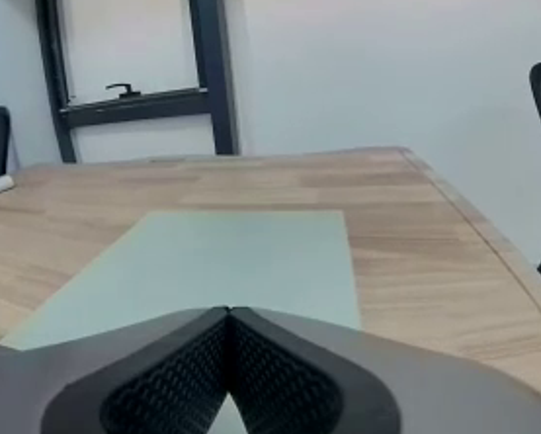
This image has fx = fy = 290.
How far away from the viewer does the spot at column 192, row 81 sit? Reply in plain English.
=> Its depth is about 104.5 centimetres.
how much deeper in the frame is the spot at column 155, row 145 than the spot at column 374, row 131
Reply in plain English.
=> Roughly 15.5 centimetres.
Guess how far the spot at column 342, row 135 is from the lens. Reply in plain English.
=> That's 104.8 centimetres.
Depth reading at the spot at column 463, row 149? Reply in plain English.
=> Somewhere near 98.8 centimetres.
